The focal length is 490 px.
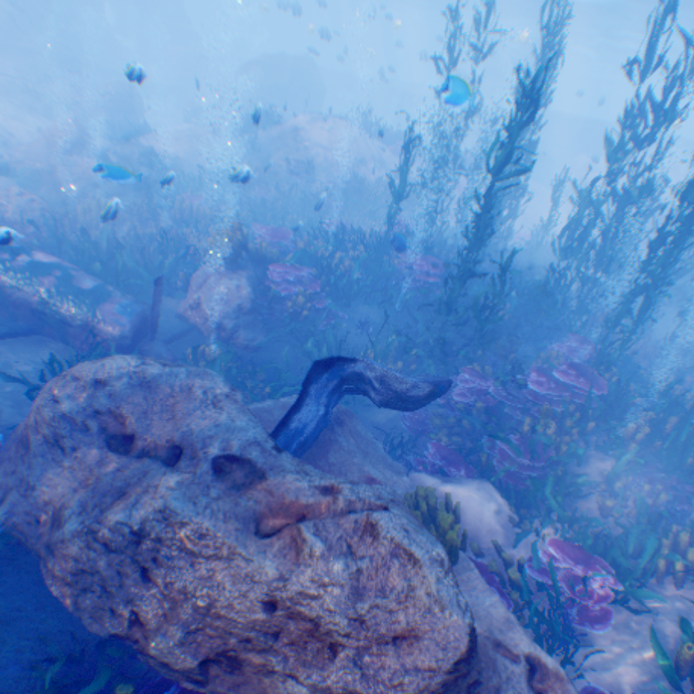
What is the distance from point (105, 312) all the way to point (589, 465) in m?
9.54

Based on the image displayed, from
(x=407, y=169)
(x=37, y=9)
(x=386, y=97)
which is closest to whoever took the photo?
(x=407, y=169)

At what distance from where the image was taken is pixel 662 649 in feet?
16.4

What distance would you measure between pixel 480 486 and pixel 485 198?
5.68 m

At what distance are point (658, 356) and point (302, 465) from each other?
38.9ft

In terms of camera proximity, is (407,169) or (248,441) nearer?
(248,441)

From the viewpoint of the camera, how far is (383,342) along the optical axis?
40.2 feet

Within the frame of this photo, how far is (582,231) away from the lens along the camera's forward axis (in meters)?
12.9

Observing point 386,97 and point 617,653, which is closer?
point 617,653

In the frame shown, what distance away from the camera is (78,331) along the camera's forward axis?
31.1 ft

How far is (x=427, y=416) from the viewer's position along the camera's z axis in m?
10.5

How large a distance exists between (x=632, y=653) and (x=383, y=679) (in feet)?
13.4

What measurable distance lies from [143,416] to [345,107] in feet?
161

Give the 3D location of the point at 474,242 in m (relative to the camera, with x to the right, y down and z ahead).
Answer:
(2.69, -2.11, 10.28)

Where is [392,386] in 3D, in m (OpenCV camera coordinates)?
(0.66, 0.60, 6.84)

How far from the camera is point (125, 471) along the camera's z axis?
17.1ft

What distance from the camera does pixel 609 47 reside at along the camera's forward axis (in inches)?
1893

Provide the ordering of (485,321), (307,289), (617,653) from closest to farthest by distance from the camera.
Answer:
(617,653) < (485,321) < (307,289)

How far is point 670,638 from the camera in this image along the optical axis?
221 inches

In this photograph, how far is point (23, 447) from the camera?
5822 millimetres

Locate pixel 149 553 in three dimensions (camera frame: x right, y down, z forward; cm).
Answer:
(-180, 192, 438)

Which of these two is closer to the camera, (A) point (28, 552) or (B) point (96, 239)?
(A) point (28, 552)

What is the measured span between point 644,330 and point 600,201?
4.48m
